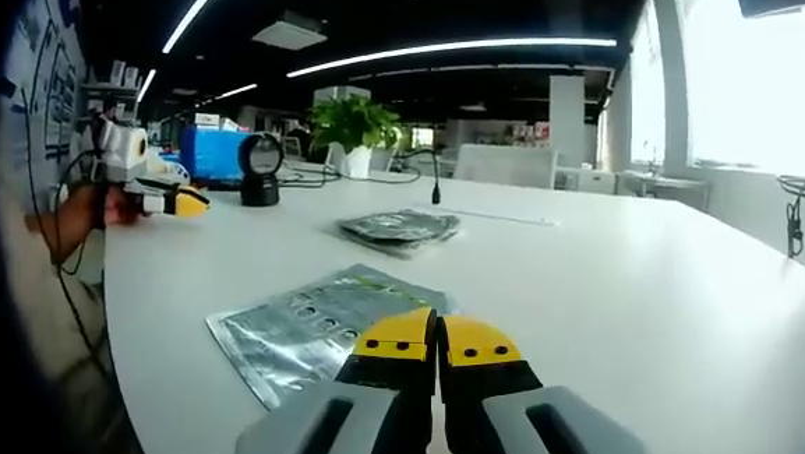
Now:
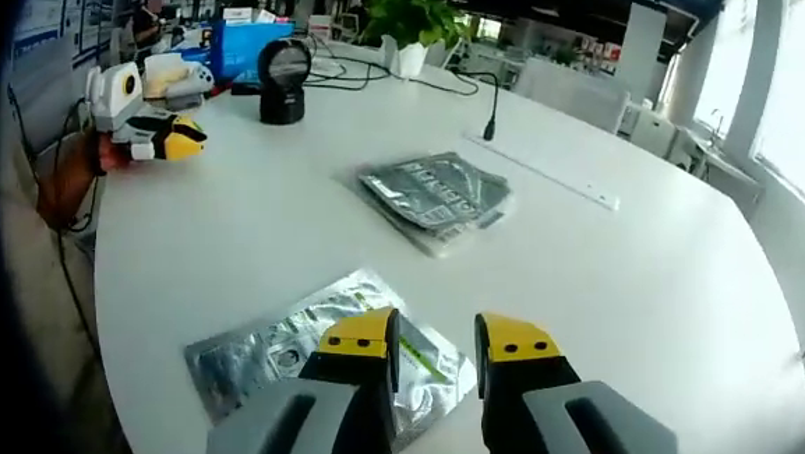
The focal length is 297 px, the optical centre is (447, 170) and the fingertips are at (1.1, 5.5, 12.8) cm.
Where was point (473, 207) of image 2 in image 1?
[433, 231]
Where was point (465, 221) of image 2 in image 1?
[428, 238]
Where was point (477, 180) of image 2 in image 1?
[432, 218]
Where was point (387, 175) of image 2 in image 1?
[361, 222]
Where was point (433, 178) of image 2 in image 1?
[397, 220]
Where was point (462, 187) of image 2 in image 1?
[421, 223]
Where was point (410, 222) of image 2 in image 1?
[388, 240]
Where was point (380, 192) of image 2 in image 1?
[358, 230]
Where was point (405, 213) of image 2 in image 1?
[382, 235]
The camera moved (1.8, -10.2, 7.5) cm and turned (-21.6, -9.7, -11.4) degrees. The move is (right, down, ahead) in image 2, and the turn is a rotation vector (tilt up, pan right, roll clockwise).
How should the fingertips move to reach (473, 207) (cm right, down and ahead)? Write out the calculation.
Match in image 1: (433, 231)
Lens distortion: small
Corrected for the turn = (433, 231) rotated by (21.6, 9.7, 11.4) degrees = (483, 119)
Parallax in y = 119 - 207 = -88 px
Pixels from centre = 119 - 170 = -51 px
Depth = (focal length * move down - pixels from centre * move ahead) / parallax = (297 * (-10.2) - (-51) * 7.5) / (-88) = (-3029.4 - (-382.5)) / (-88) = -2646.9 / (-88) = 30.1 cm
Right of the camera = (x - centre x) * depth / focal length = (473 - 447) * 30.1 / 297 = 2.6 cm
Down from the camera = (y - centre y) * depth / focal length = (207 - 170) * 30.1 / 297 = 3.7 cm
From the fingertips = (right, down, depth) - fingertips = (2.6, 3.7, 30.1) - (1.1, 5.5, 12.8) = (1.5, -1.8, 17.3) cm
Between the fingers? no
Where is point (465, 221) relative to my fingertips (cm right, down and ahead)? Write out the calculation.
Match in image 1: (428, 238)
Lens distortion: small
Corrected for the turn = (428, 238) rotated by (21.6, 9.7, 11.4) degrees = (477, 125)
Parallax in y = 125 - 221 = -96 px
Pixels from centre = 125 - 170 = -45 px
Depth = (focal length * move down - pixels from centre * move ahead) / parallax = (297 * (-10.2) - (-45) * 7.5) / (-96) = (-3029.4 - (-337.5)) / (-96) = -2691.9 / (-96) = 28.0 cm
Right of the camera = (x - centre x) * depth / focal length = (465 - 447) * 28.0 / 297 = 1.7 cm
Down from the camera = (y - centre y) * depth / focal length = (221 - 170) * 28.0 / 297 = 4.8 cm
From the fingertips = (right, down, depth) - fingertips = (1.7, 4.8, 28.0) - (1.1, 5.5, 12.8) = (0.6, -0.7, 15.2) cm
Between the fingers? no
